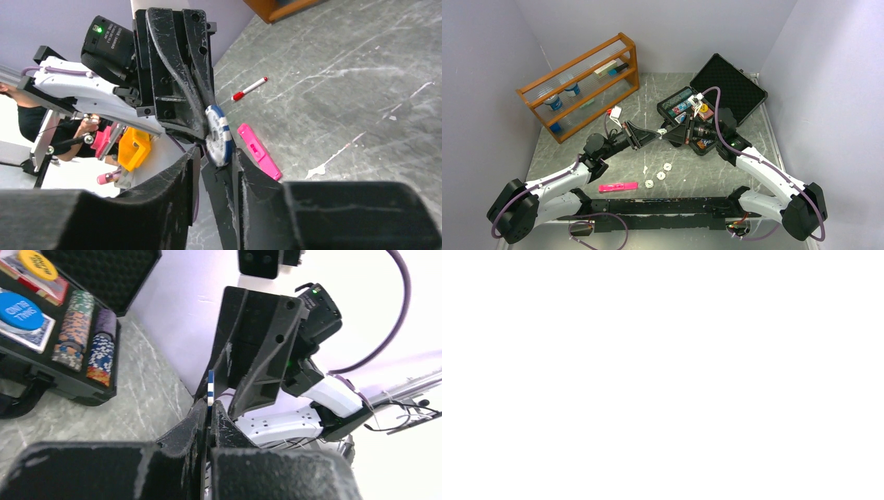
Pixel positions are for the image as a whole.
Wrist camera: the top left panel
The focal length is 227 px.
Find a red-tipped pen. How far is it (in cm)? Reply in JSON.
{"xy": [249, 88], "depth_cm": 56.2}
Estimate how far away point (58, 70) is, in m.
0.392
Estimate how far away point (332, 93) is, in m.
0.397
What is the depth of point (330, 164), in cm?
35.3
